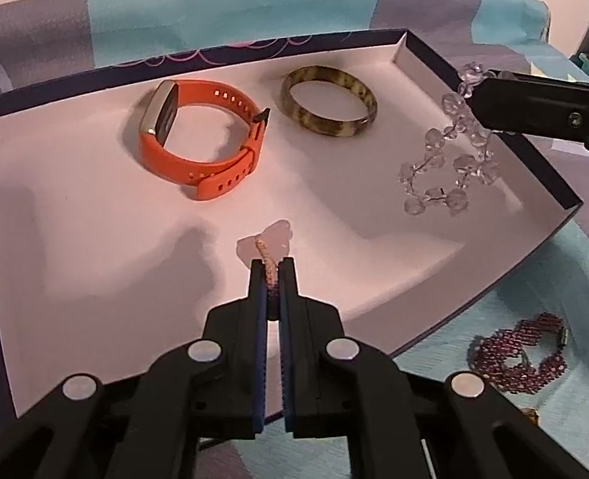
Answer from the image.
What's the camera depth reading for the point at (289, 80) (centimetres)? No need to be exact. Format: JSON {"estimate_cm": 24}
What is the distance between the point at (494, 319) and the point at (405, 46), measured point to point (centimetres)? No need to be exact. Format: JSON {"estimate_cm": 21}
Which is further into the scene, the point at (376, 281) or the point at (405, 46)? Format: JSON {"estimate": "point at (405, 46)"}
How far is the point at (494, 319) from where the picture was taken (centimetres)? No need to be exact. Format: JSON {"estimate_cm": 18}
